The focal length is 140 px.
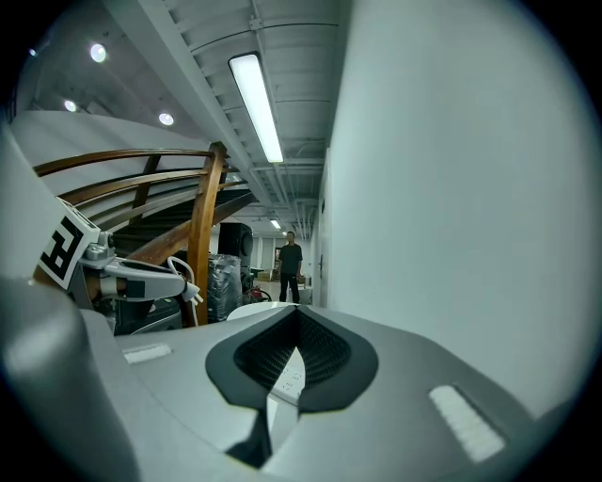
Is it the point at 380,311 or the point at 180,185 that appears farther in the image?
the point at 180,185

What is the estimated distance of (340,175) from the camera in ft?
2.610

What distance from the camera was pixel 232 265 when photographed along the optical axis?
1760 millimetres

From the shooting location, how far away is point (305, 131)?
1387mm

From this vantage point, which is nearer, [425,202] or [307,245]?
[425,202]

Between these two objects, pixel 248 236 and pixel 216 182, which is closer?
pixel 216 182

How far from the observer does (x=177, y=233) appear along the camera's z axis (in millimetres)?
1013

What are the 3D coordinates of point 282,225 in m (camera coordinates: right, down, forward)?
(-0.446, -0.357, 3.673)

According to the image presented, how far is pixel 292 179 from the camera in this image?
216.3 cm

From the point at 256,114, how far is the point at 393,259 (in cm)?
131.1

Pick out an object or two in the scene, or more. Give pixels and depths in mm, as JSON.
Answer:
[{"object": "white plug", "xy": [190, 289], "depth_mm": 168}]

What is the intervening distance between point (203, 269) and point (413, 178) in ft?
5.002

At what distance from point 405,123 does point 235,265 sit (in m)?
2.062

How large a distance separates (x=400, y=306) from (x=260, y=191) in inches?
102.33

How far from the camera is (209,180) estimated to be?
1.192m

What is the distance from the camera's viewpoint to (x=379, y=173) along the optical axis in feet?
1.132

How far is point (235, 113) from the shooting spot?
3.646 ft

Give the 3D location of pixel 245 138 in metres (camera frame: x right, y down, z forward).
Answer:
(-0.661, -1.233, 1.489)
